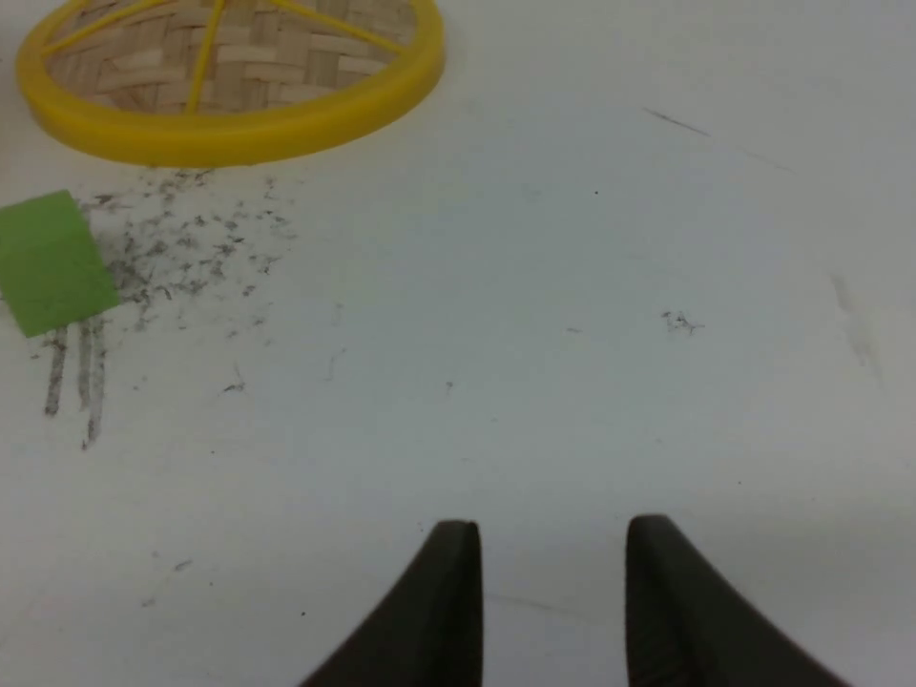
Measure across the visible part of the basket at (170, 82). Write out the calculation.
Real span ≈ 19.9 cm
Edge pixels: (20, 83), (434, 83)
Apparent span = 434 - 20 = 414 px
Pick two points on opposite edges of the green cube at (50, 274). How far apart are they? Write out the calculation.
Real span ≈ 4.6 cm
Edge pixels: (18, 203), (72, 322)
Apparent span = √((72 - 18)² + (322 - 203)²) = 131 px
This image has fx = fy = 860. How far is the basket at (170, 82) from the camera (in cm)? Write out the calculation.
Depth = focal length × real span / apparent span = 860 × 19.9 / 414 = 41.3 cm
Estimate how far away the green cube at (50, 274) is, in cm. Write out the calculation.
Depth = focal length × real span / apparent span = 860 × 4.6 / 131 = 30.2 cm
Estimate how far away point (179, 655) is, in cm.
22.6
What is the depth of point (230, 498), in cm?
26.2
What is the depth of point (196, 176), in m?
0.39
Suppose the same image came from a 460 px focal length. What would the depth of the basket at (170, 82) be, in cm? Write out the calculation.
Depth = focal length × real span / apparent span = 460 × 19.9 / 414 = 22.1 cm
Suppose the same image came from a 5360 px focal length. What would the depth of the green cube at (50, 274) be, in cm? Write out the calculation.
Depth = focal length × real span / apparent span = 5360 × 4.6 / 131 = 188.2 cm
